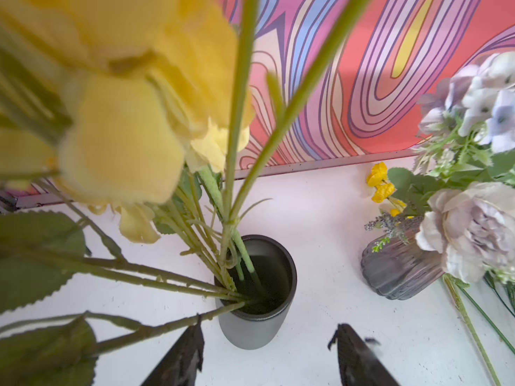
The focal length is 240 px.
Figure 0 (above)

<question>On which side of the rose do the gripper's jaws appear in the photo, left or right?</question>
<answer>left</answer>
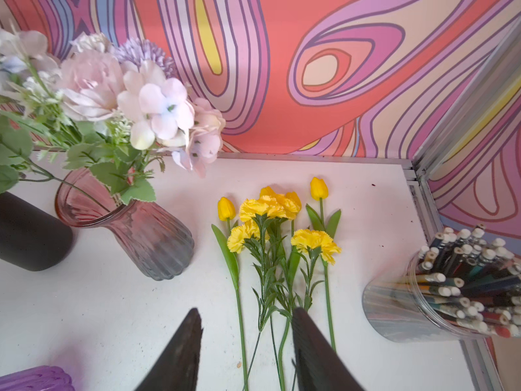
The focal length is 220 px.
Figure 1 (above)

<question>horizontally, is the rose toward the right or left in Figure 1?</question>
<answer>left</answer>
